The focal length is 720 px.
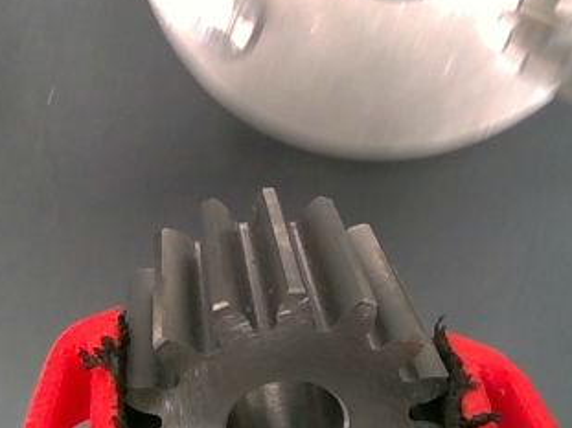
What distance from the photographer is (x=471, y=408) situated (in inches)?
3.29

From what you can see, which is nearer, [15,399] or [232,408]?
[232,408]

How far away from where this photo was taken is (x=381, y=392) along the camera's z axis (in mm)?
88

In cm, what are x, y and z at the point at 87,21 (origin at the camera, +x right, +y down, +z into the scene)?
(-5.2, -5.1, 18.2)

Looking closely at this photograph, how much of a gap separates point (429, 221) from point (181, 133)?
82 mm

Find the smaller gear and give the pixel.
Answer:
(278,406)

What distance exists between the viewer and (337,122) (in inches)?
8.03

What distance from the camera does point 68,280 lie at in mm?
217

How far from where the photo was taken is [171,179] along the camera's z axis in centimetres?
20.7

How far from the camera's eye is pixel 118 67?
7.46 inches

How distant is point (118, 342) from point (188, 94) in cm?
12.0

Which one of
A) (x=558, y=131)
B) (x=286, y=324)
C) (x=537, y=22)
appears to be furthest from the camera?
(x=558, y=131)

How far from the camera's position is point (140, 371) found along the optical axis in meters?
0.08

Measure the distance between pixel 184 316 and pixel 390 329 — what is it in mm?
24

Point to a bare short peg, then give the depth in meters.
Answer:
(241, 24), 0.183 meters

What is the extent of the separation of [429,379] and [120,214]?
0.459ft

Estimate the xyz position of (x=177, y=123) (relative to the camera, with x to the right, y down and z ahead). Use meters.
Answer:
(-0.031, -0.025, 0.199)

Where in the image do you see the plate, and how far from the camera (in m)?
(341, 81), 0.197 m

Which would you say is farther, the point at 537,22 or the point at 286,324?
the point at 537,22

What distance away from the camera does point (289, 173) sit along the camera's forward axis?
21.1 cm
